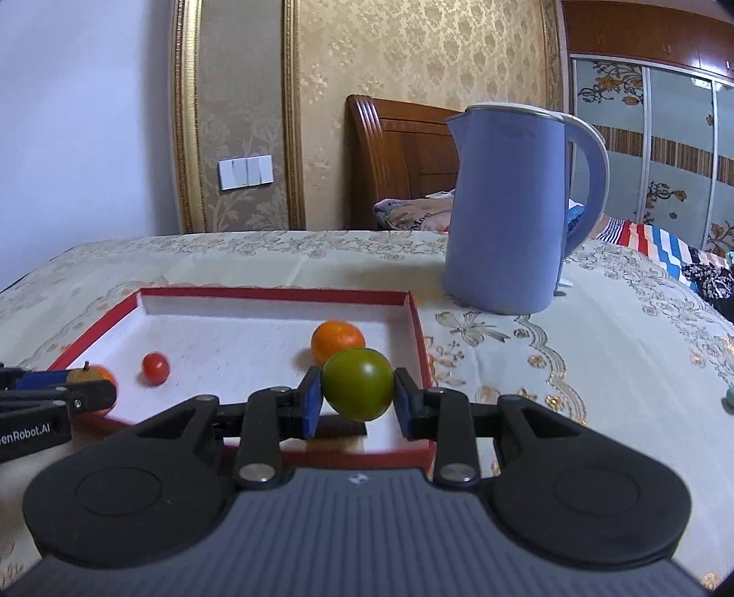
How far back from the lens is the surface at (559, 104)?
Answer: 217.5 cm
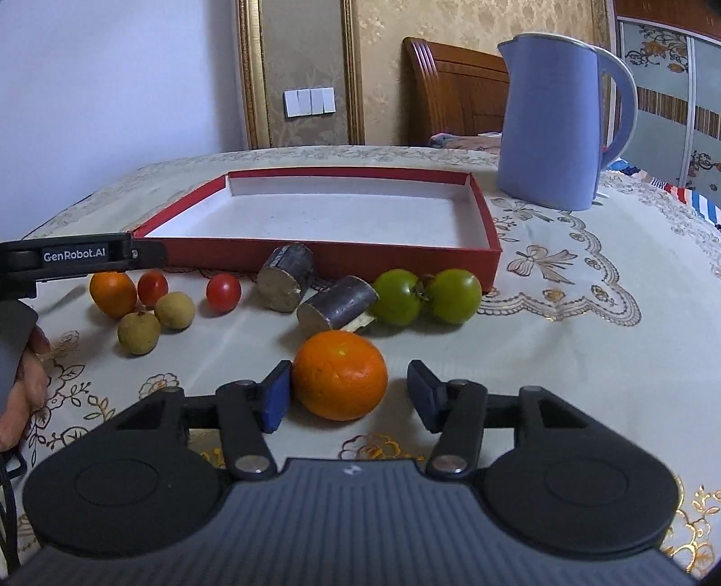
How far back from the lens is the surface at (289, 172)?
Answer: 40.3 cm
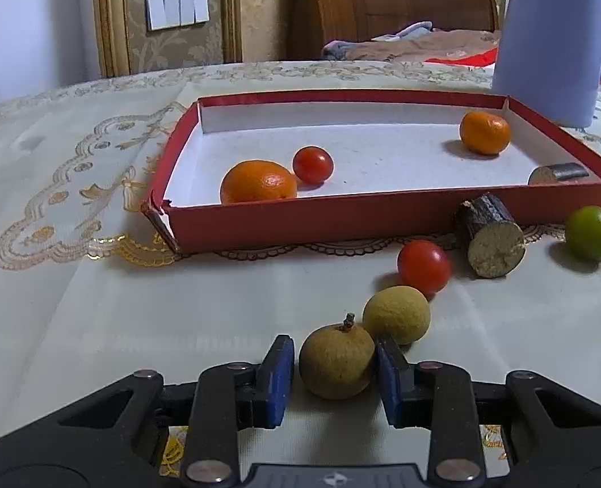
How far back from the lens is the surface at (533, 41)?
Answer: 41.7 cm
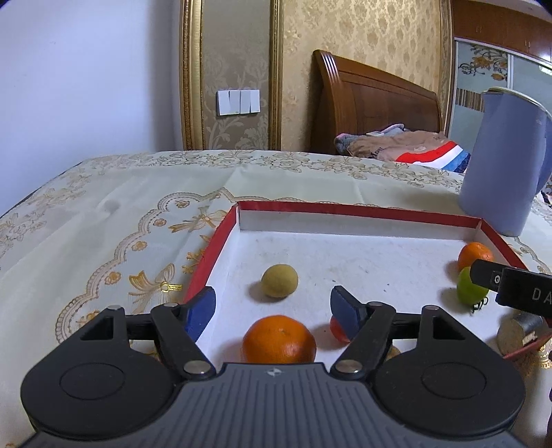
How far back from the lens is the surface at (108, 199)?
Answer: 35.1 cm
